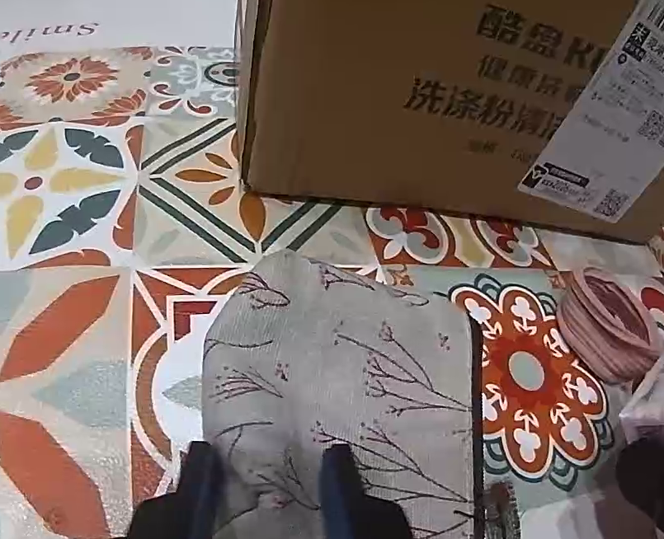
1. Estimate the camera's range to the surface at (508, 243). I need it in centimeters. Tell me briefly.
Looks like 22.0 centimetres.
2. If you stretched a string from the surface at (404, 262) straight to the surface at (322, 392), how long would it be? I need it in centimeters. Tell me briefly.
Approximately 7.7 centimetres.
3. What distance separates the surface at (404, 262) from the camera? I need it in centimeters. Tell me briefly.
It's roughly 19.4 centimetres from the lens.
